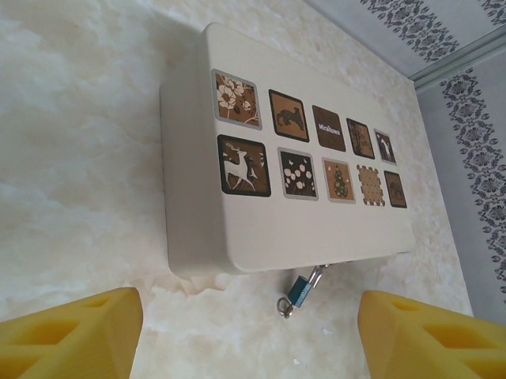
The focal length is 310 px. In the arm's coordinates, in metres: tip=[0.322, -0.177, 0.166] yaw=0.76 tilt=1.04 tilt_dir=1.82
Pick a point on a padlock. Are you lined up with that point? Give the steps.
Padlock: at (300, 291)
Going straight down, the gripper lands at: (98, 312)
Gap right in the picture ≈ 0.166 m
Gap up in the picture ≈ 0.022 m
Picture right, in the arm's axes = (cos(yaw), sin(yaw)) = (cos(0.76), sin(0.76)) = (0.725, 0.689)
Picture up, in the arm's axes = (-sin(yaw), cos(yaw)) = (-0.689, 0.725)
Move = gap right × picture right + gap up × picture up = 0.166 × (0.725, 0.689) + 0.022 × (-0.689, 0.725) = (0.105, 0.130) m
Target = tip + move = (0.322, -0.177) + (0.105, 0.130) = (0.427, -0.047) m
Distance to move = √(0.105² + 0.130²) = 0.167 m
Lined up (within 0.02 m)? 0.167 ≥ 0.02, so no
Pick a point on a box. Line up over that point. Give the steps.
Box: at (261, 230)
Going straight down, the gripper lands at: (98, 312)
Gap right in the picture ≈ 0.065 m
Gap up in the picture ≈ 0.049 m
Picture right, in the arm's axes = (cos(yaw), sin(yaw)) = (cos(0.76), sin(0.76)) = (0.725, 0.689)
Picture up, in the arm's axes = (-sin(yaw), cos(yaw)) = (-0.689, 0.725)
Move = gap right × picture right + gap up × picture up = 0.065 × (0.725, 0.689) + 0.049 × (-0.689, 0.725) = (0.013, 0.080) m
Target = tip + move = (0.322, -0.177) + (0.013, 0.080) = (0.335, -0.097) m
Distance to move = √(0.013² + 0.080²) = 0.081 m
Lined up before the move (within 0.02 m)? 0.081 ≥ 0.02, so no
